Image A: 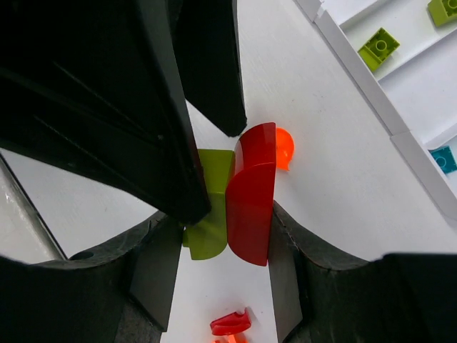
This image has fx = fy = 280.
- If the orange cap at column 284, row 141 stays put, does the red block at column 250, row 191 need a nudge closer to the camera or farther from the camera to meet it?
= farther
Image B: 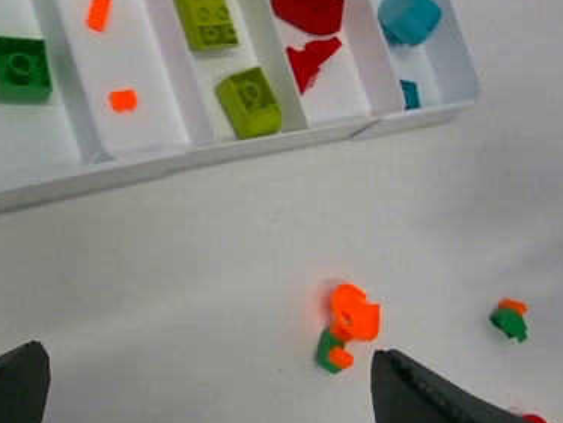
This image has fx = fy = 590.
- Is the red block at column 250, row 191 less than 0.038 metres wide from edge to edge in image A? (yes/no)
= Yes.
